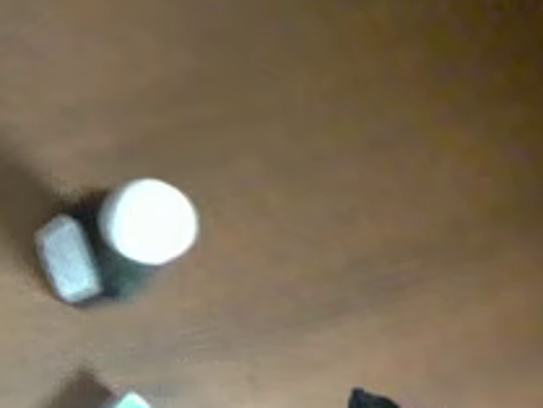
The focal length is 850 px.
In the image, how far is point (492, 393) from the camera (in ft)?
1.77

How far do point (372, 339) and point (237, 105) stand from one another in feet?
0.50

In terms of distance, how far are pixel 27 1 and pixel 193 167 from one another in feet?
0.43

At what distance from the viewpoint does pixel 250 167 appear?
49.6 centimetres

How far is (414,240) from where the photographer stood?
0.54 metres

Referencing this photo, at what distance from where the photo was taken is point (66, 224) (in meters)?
0.38

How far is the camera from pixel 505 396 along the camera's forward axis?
0.54 metres

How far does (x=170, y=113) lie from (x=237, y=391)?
0.506 feet

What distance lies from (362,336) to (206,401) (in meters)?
0.10

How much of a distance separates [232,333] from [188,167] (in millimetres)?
93

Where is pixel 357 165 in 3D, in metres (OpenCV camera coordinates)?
(0.047, -0.024, 0.533)

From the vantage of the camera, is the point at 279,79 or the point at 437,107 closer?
the point at 279,79

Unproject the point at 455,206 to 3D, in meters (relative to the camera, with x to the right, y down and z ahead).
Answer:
(0.107, 0.000, 0.561)

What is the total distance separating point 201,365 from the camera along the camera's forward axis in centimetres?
45.2

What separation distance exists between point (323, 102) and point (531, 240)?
15.9 centimetres

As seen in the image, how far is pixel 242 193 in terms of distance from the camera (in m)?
0.49

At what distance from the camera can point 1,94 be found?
0.43m

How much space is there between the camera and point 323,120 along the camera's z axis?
1.736 feet

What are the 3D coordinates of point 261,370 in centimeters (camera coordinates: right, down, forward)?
(-0.8, 8.8, 46.9)
